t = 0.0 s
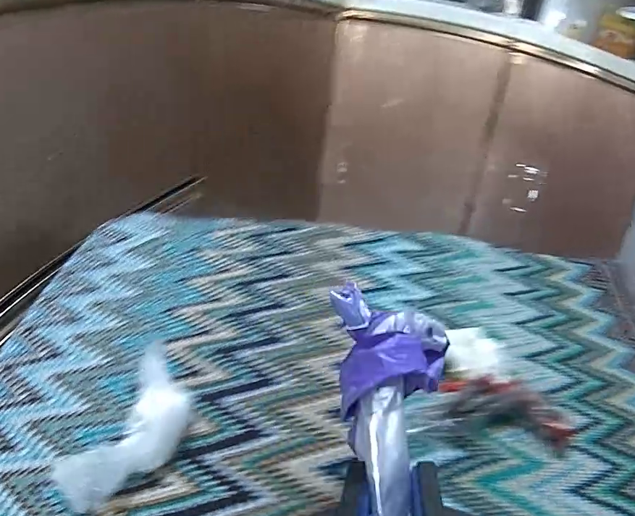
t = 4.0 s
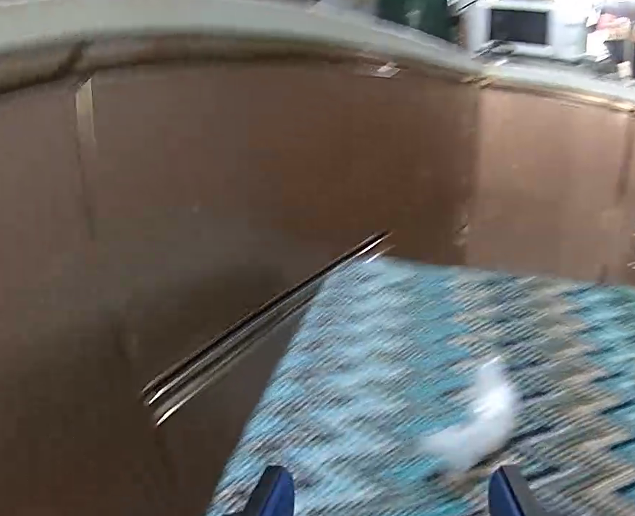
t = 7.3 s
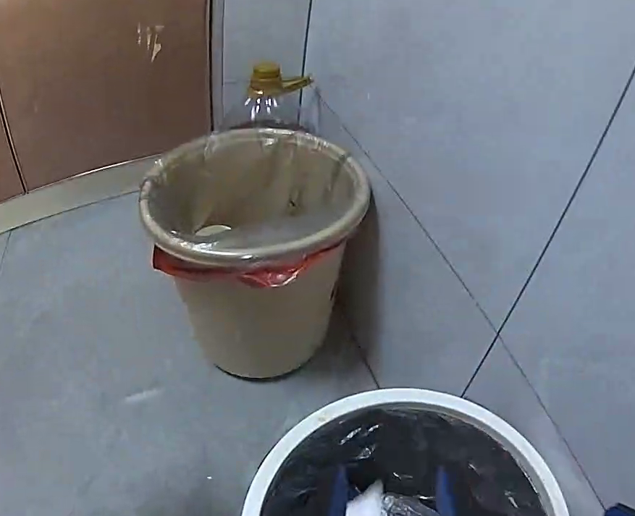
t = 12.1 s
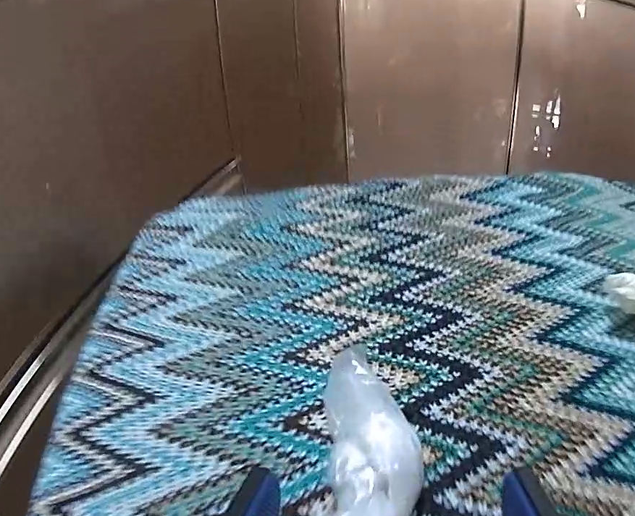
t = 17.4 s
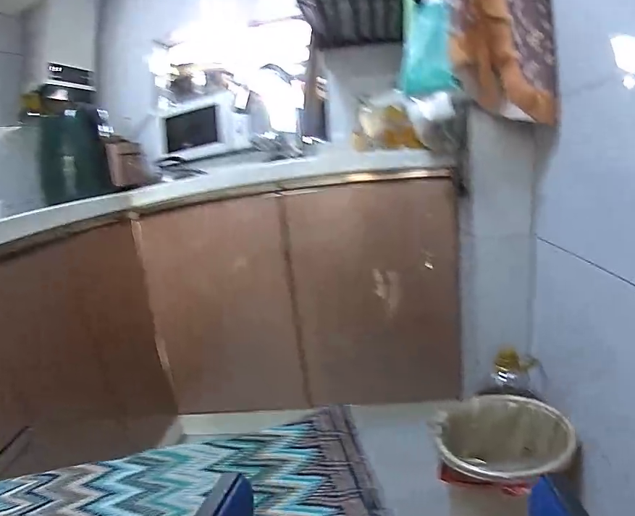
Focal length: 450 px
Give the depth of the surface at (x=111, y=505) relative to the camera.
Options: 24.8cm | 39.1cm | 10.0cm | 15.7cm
39.1cm
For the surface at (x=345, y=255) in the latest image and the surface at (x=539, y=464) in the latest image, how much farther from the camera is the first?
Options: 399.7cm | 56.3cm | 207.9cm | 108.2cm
56.3cm
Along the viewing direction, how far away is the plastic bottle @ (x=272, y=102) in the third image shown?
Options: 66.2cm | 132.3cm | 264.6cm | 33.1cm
66.2cm
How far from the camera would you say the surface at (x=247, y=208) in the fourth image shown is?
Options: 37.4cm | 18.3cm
37.4cm
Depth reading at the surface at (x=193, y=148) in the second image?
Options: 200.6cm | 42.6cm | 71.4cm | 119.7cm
42.6cm
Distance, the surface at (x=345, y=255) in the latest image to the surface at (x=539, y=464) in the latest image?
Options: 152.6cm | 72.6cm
72.6cm
